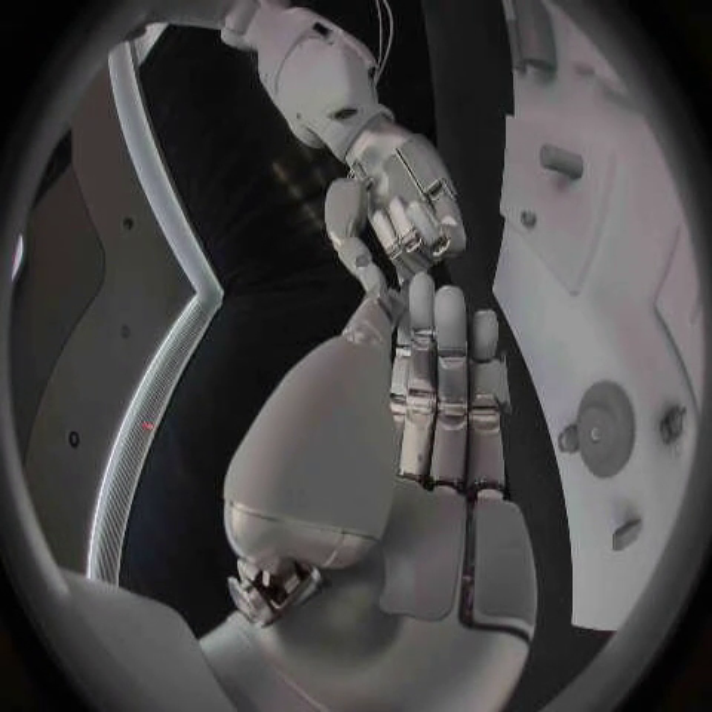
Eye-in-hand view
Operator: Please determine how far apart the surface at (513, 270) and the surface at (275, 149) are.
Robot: From the surface at (513, 270) to the surface at (275, 149) it is 1208mm.
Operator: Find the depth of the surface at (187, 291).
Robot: Looking through the camera, the surface at (187, 291) is about 1151mm away.
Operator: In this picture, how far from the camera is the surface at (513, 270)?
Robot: From where the picture was taken, the surface at (513, 270) is about 219mm away.
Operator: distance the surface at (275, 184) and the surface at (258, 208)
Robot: The surface at (275, 184) and the surface at (258, 208) sit about 181mm from each other.
